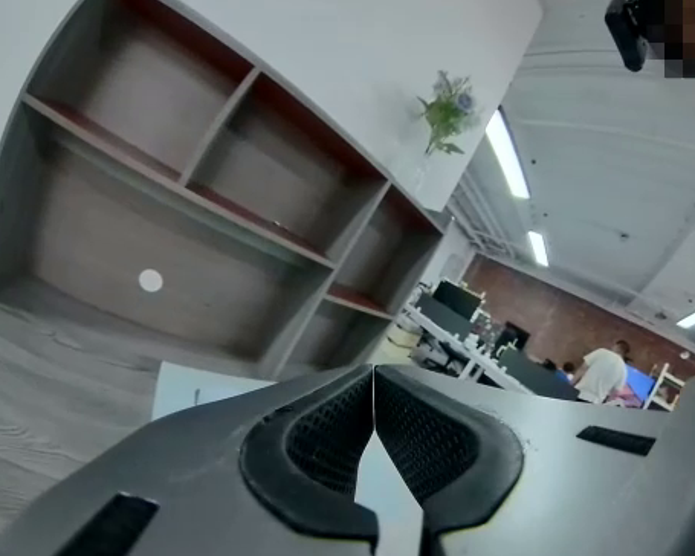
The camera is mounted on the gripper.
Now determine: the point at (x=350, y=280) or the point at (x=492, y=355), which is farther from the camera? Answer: point at (x=492, y=355)
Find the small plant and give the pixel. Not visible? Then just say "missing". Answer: (x=448, y=107)
